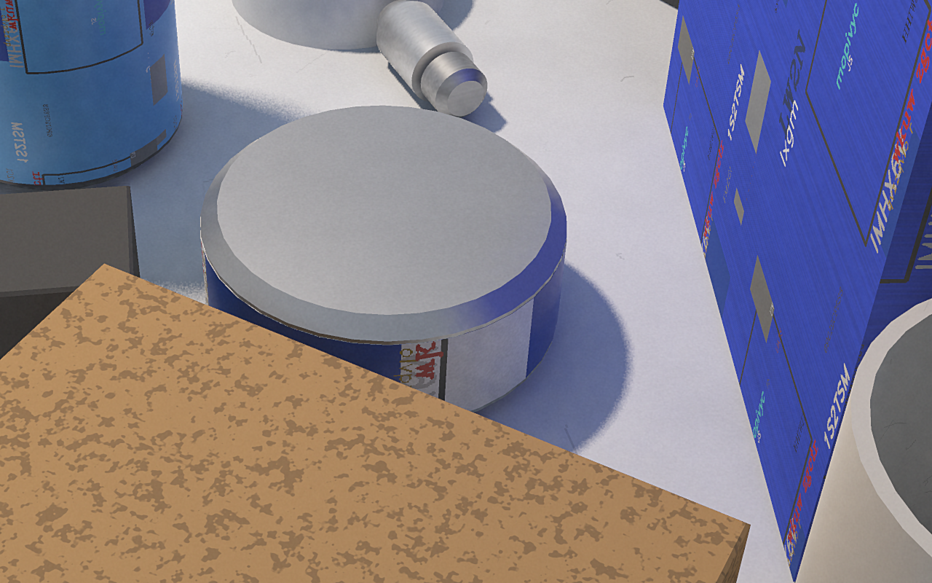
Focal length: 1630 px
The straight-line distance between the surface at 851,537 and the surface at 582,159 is 0.21 m.
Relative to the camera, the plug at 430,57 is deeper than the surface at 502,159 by 0.07 m.
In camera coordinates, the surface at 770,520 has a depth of 0.36 m.
